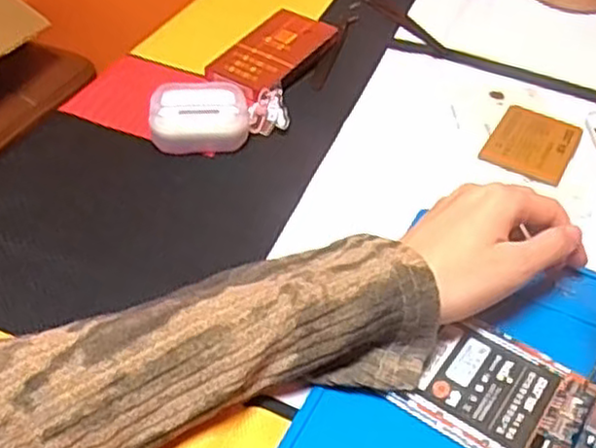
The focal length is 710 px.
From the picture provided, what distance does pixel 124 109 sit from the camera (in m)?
0.499

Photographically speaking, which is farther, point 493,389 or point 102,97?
point 102,97

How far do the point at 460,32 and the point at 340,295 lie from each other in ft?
1.244

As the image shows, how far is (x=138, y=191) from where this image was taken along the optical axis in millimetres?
461

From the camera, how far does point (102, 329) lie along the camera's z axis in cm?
30.6

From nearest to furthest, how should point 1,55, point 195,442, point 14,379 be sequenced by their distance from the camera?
1. point 14,379
2. point 195,442
3. point 1,55

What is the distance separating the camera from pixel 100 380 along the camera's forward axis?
293mm

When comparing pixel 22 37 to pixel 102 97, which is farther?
pixel 22 37

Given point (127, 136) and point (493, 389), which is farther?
point (127, 136)

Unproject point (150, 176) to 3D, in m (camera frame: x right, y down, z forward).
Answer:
(-0.098, -0.031, 0.471)

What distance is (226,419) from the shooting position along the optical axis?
33.4cm

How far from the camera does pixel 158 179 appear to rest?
18.51 inches

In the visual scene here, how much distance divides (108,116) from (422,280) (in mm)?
266

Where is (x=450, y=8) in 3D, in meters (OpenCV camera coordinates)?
(0.140, -0.198, 0.654)

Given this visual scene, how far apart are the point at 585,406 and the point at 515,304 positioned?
0.244 ft

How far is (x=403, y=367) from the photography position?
33.7cm

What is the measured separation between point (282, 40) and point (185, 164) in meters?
0.146

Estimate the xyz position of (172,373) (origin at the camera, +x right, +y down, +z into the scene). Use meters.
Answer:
(-0.054, 0.064, 0.304)

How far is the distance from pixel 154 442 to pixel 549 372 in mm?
198

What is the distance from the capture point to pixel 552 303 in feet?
1.313

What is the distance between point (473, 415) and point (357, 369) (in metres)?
0.059

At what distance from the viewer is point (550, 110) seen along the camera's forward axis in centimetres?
52.9

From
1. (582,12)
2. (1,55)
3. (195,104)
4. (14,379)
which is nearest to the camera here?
(14,379)
